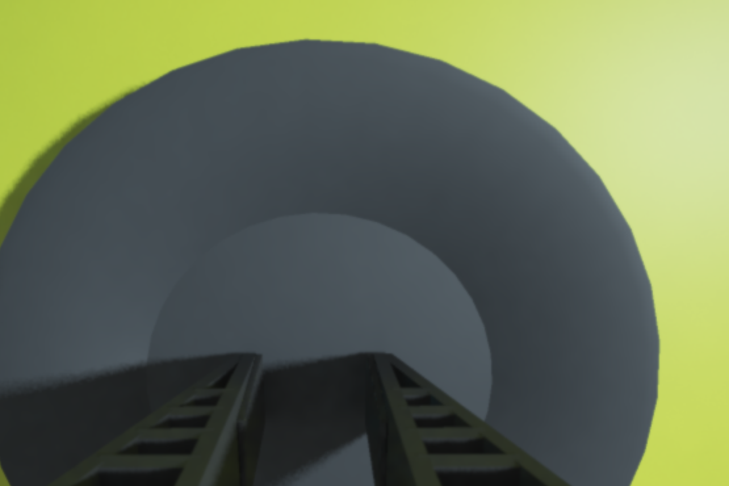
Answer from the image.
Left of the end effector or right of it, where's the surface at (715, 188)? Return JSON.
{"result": "right"}
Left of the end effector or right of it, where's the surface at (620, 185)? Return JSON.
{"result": "right"}
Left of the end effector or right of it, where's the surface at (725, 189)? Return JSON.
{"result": "right"}
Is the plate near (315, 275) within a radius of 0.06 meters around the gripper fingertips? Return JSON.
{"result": true}
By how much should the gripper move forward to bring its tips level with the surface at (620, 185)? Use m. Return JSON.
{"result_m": 0.008}
